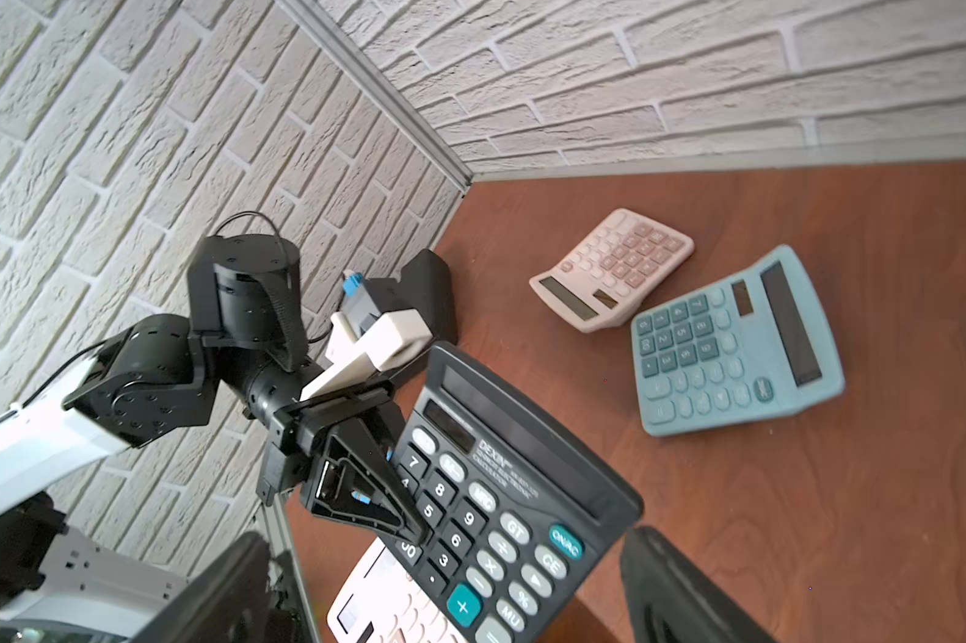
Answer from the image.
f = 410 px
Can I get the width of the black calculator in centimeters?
12.7

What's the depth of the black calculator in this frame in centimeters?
22.0

